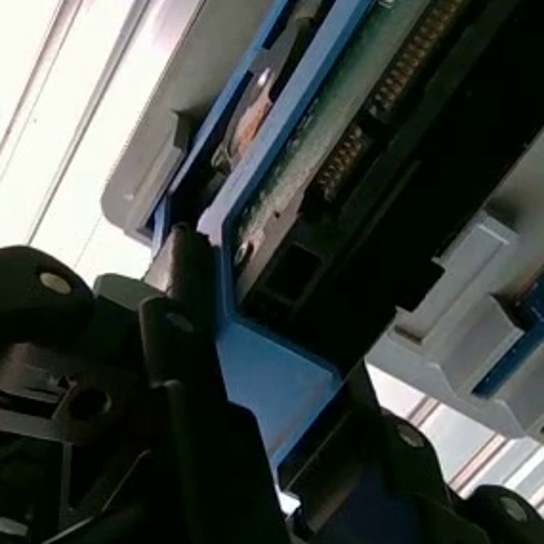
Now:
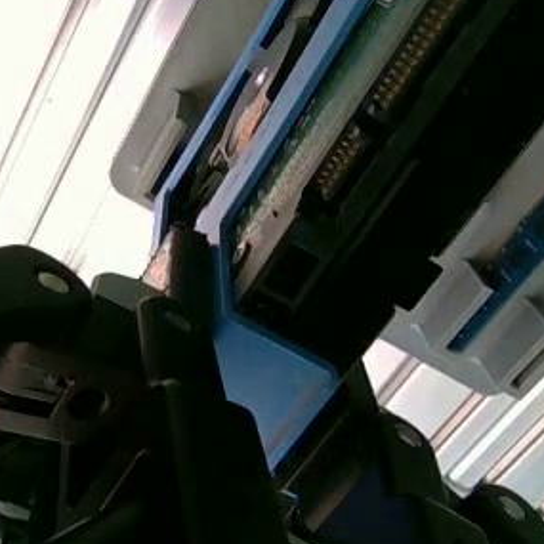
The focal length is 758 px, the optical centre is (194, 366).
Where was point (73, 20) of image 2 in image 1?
[62, 27]
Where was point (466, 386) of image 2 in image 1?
[491, 429]
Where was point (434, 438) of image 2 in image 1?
[454, 481]
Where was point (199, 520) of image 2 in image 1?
on the gripper
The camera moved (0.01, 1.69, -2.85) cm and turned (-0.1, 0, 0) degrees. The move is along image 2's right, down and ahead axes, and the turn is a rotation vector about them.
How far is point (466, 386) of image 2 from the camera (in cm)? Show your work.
In image 1: (491, 429)
Lens distortion: small
With the camera's turn undone = (491, 429) rotated by (0.1, 0, 0) degrees = (491, 428)
Parallax in y = 428 − 386 = 42 px
Pixels from centre = 428 − 366 = 62 px
Depth = (focal length × move down − pixels from centre × move ahead) ÷ parallax = (758 × 1.69 − 62 × (-2.85)) ÷ 42 = (1281.02 − (-176.7)) ÷ 42 = 1457.72 ÷ 42 = 34.7 cm
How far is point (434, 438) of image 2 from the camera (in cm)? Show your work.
In image 1: (454, 481)
Lens distortion: small
With the camera's turn undone = (454, 481) rotated by (0.1, 0, 0) degrees = (454, 480)
Parallax in y = 480 − 438 = 42 px
Pixels from centre = 480 − 366 = 114 px
Depth = (focal length × move down − pixels from centre × move ahead) ÷ parallax = (758 × 1.69 − 114 × (-2.85)) ÷ 42 = (1281.02 − (-324.9)) ÷ 42 = 1605.92 ÷ 42 = 38.2 cm
